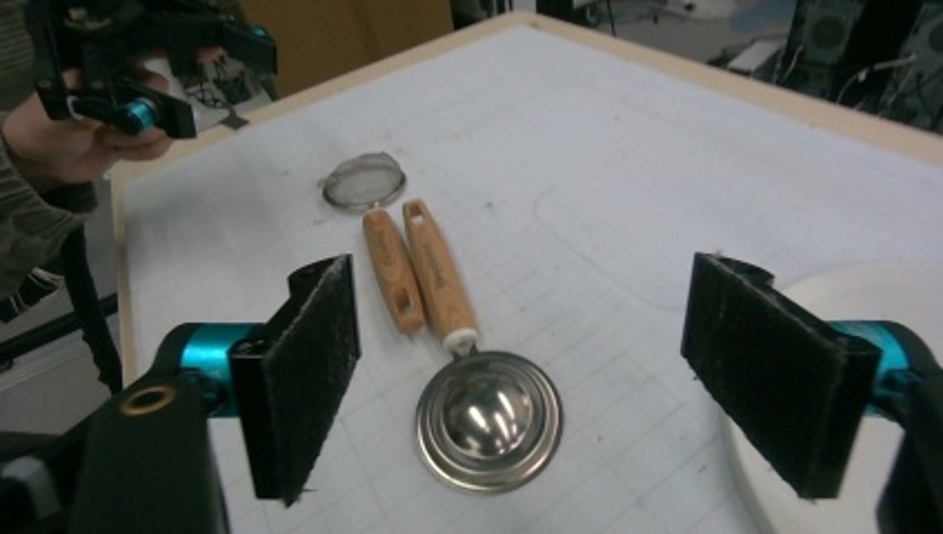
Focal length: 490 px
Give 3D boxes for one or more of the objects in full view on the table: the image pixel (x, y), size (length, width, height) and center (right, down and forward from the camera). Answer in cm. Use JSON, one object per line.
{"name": "metal ladle with wooden handle", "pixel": [488, 421], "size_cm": [19.8, 6.9, 2.5], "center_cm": [-2.1, 3.1, 27.8]}

